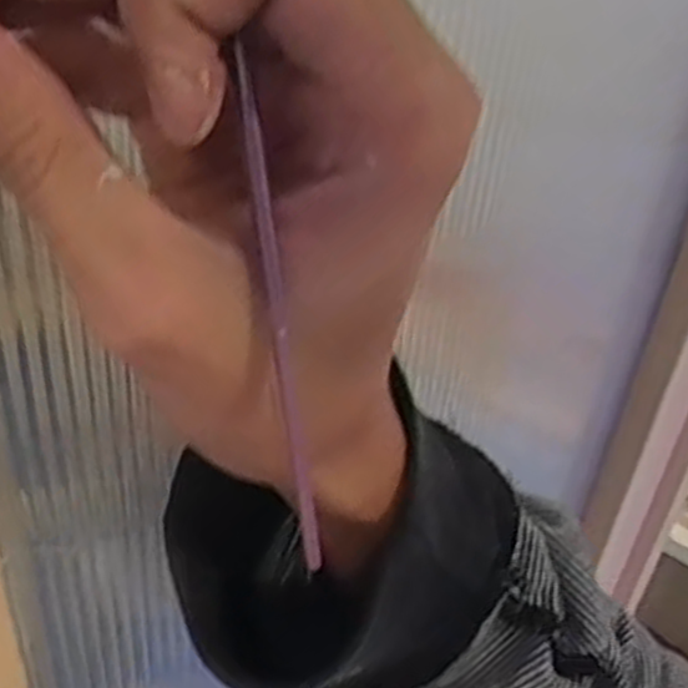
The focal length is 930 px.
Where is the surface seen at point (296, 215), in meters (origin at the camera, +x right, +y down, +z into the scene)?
(-0.009, -0.021, 0.161)

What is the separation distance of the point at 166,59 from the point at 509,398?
494mm

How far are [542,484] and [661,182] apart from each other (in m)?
0.201

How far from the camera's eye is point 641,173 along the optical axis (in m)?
0.510

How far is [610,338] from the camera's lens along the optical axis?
573 mm

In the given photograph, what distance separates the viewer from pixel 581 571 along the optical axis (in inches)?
12.13

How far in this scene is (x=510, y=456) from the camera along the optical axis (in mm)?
620

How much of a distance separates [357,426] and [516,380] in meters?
0.415

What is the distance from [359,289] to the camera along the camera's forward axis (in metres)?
0.172

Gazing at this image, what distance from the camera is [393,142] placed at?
0.154 metres

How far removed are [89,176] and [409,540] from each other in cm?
11.8

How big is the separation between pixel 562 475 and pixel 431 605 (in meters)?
0.373

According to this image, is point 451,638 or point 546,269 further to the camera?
point 546,269

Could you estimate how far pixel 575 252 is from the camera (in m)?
0.558

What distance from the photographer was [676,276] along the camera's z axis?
0.534 metres

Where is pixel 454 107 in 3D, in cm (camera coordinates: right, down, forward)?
(1.6, -3.7, 15.5)

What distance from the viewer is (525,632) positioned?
0.960 ft

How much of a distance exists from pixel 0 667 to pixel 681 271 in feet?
1.367

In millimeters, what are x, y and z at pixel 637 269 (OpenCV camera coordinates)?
(155, -38, 543)
